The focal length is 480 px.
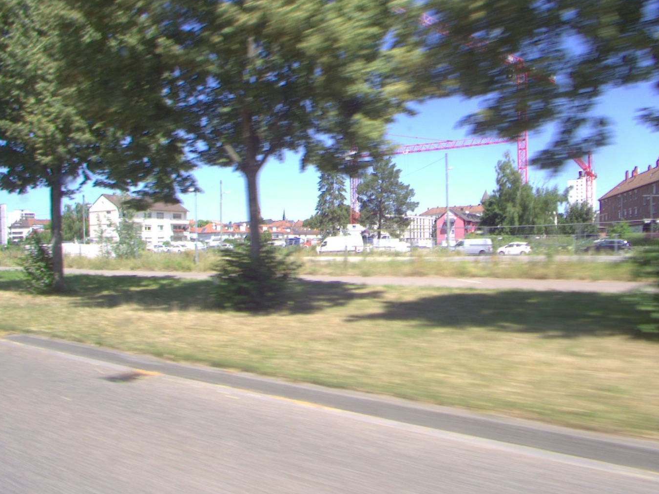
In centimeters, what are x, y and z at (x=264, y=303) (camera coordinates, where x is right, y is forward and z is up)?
(-167, 1266, -143)

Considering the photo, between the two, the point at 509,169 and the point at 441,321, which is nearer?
the point at 509,169

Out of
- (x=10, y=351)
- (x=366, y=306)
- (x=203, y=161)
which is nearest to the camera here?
(x=10, y=351)

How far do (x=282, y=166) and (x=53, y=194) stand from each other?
9780 mm

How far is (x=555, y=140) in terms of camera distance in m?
8.07

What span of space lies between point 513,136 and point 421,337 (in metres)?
3.78

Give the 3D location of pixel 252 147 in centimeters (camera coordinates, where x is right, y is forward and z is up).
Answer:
(-211, 1346, 265)

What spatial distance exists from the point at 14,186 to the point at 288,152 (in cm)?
1338

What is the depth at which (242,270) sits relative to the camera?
12.3 meters

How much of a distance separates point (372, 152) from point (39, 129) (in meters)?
9.88

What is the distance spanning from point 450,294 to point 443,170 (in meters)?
33.4

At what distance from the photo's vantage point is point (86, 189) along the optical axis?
18905mm

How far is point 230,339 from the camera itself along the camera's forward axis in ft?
24.3

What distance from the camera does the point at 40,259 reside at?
18616mm

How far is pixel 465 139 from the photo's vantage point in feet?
25.6

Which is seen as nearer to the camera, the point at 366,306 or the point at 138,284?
the point at 366,306

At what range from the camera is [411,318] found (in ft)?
31.6

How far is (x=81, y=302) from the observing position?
14.4m

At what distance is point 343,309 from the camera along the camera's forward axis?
1157cm

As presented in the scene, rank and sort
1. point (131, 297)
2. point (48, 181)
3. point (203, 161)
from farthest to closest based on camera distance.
point (48, 181), point (131, 297), point (203, 161)

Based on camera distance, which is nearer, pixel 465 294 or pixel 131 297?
pixel 465 294

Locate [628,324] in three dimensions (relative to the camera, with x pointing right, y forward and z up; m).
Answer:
(4.44, 6.79, -1.11)

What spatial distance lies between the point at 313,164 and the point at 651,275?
35.6 ft
